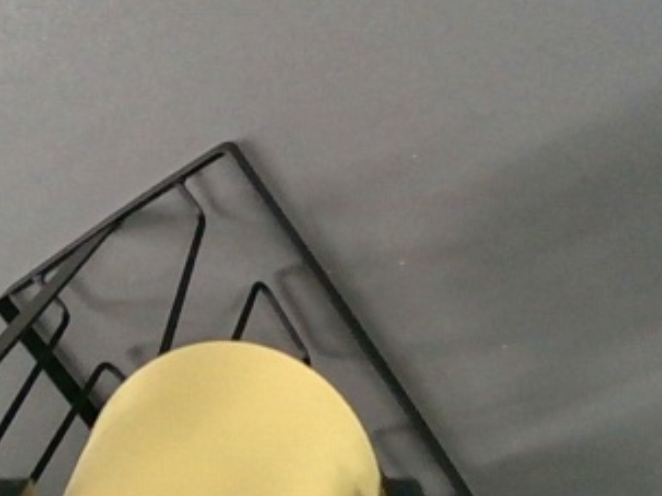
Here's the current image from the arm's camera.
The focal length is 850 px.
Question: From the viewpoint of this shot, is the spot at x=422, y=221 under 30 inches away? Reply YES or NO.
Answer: YES

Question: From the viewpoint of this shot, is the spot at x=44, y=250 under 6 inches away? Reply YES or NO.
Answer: NO

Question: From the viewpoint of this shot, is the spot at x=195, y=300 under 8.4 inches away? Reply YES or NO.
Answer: NO

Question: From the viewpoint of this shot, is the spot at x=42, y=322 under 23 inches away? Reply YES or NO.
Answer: YES

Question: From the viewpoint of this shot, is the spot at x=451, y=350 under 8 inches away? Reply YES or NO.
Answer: NO

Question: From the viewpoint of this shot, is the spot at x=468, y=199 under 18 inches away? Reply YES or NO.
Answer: YES

